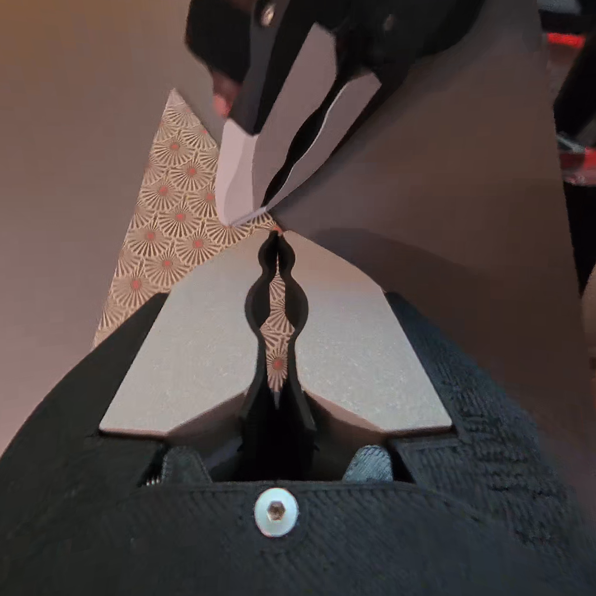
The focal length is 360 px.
Query: Compute the depth of the point at (485, 102) in camera coordinates.
A. 324 mm
B. 191 mm
Result: B
Query: camera to the point at (203, 171) distance pls
A. 59 mm
B. 187 mm
C. 105 mm
Result: B
Query: does the camera sit more than 60 mm from the point at (194, 287)
A. No
B. Yes
Result: B
Query: How far away from the viewer does the point at (247, 323) sit?
A. 86 mm
B. 45 mm
Result: A
Query: How far from the point at (485, 102) is the point at (203, 171)?
A. 105 mm
B. 156 mm
Result: B
Query: Tell me the distance from the viewpoint to the point at (64, 279).
A. 341 mm
B. 48 mm
C. 177 mm
D. 92 mm
Result: C
Query: What distance is the point at (382, 399) from the camera at?
A. 213 mm
B. 72 mm
C. 124 mm
Result: B
